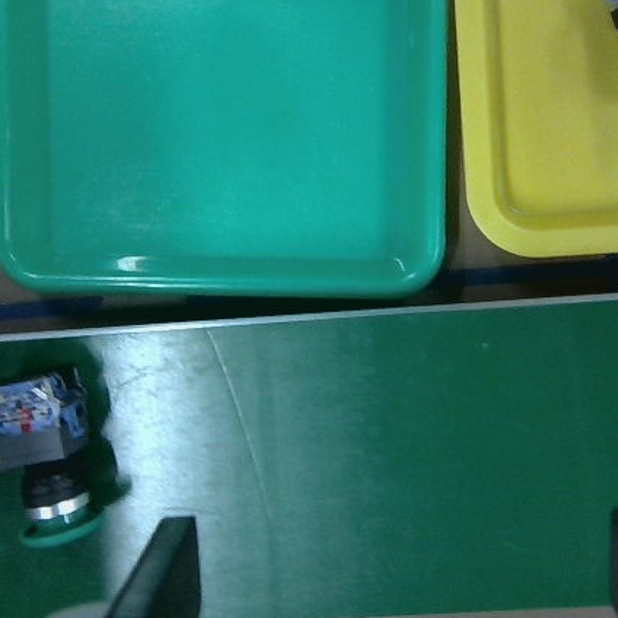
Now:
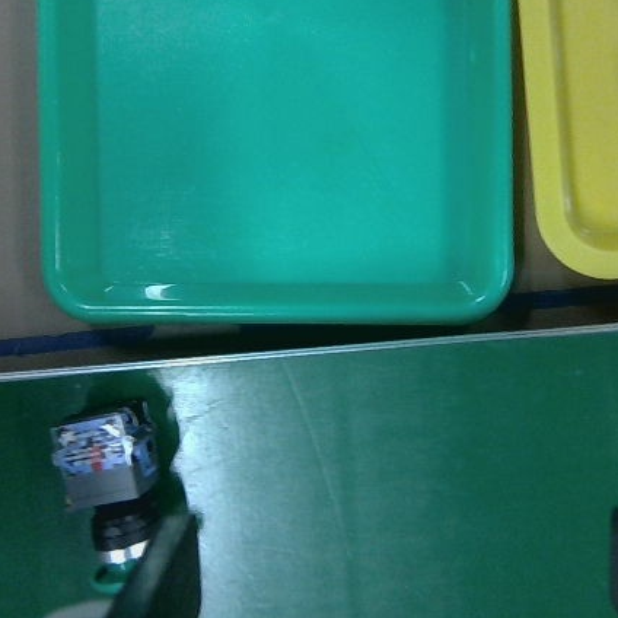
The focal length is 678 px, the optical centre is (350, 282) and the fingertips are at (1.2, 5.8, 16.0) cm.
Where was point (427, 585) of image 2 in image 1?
[343, 543]
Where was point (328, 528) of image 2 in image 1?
[250, 490]
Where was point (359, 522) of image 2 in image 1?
[279, 485]
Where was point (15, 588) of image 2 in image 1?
out of view
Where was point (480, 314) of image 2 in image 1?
[411, 289]
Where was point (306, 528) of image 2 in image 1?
[229, 490]
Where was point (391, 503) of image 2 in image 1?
[310, 467]
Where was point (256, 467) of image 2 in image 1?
[182, 431]
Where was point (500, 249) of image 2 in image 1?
[432, 228]
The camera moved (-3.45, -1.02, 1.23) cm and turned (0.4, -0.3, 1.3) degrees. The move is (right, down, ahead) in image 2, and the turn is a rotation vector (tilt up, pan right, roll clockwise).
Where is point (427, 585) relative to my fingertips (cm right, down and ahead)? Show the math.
Match in image 1: (343, 543)
Lens distortion: small
Corrected for the turn = (343, 543) rotated by (-0.4, 0.3, -1.3) degrees = (353, 548)
Parallax in x = 353 - 427 = -74 px
Pixels from centre = 353 - 350 = 3 px
Depth = (focal length × move right - pixels from centre × move ahead) / parallax = (678 × (-3.45) - 3 × 1.23) / (-74) = (-2339.1 - 3.69) / (-74) = -2342.79 / (-74) = 31.7 cm
Right of the camera = (x - centre x) × depth / focal length = (427 - 350) × 31.7 / 678 = 3.6 cm
Down from the camera = (y - centre y) × depth / focal length = (585 - 282) × 31.7 / 678 = 14.2 cm
From the fingertips = (right, down, depth) - fingertips = (3.6, 14.2, 31.7) - (1.2, 5.8, 16.0) = (2.4, 8.4, 15.7) cm
Would the fingertips close on that exact spot? no
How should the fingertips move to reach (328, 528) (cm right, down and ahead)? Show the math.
Match in image 1: (250, 490)
Lens distortion: small
Corrected for the turn = (250, 490) rotated by (-0.4, 0.3, -1.3) degrees = (258, 497)
Parallax in x = 258 - 328 = -70 px
Pixels from centre = 258 - 350 = -92 px
Depth = (focal length × move right - pixels from centre × move ahead) / parallax = (678 × (-3.45) - (-92) × 1.23) / (-70) = (-2339.1 - (-113.16)) / (-70) = -2225.94 / (-70) = 31.8 cm
Right of the camera = (x - centre x) × depth / focal length = (328 - 350) × 31.8 / 678 = -1.0 cm
Down from the camera = (y - centre y) × depth / focal length = (528 - 282) × 31.8 / 678 = 11.5 cm
From the fingertips = (right, down, depth) - fingertips = (-1.0, 11.5, 31.8) - (1.2, 5.8, 16.0) = (-2.2, 5.7, 15.8) cm
Would the fingertips close on that exact spot? no
